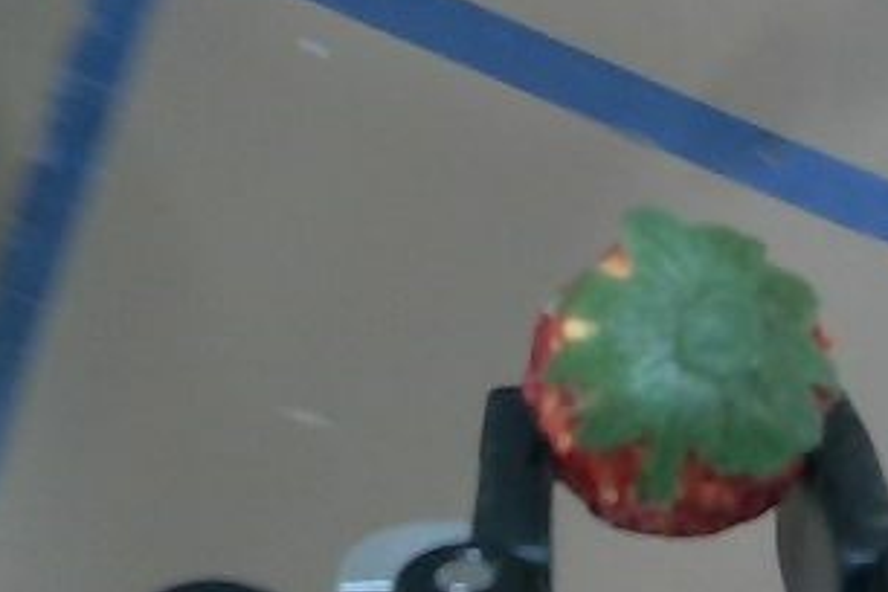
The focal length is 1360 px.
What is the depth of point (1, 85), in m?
0.203
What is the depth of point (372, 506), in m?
0.234
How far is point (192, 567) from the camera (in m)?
0.237
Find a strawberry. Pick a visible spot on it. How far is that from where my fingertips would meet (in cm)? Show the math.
Where the fingertips would meet: at (670, 475), depth ~ 15.9 cm
Strawberry: at (677, 413), depth ~ 12.9 cm
Forward = object depth - fingertip depth = 12.9 - 15.9 = -3.0 cm
Right of the fingertips ~ -0.1 cm
Down from the fingertips ~ -1.3 cm
Straight-line distance = sqrt(forward**2 + right**2 + down**2) = sqrt((-3.0)**2 + (-0.1)**2 + (-1.3)**2) = 3.3 cm
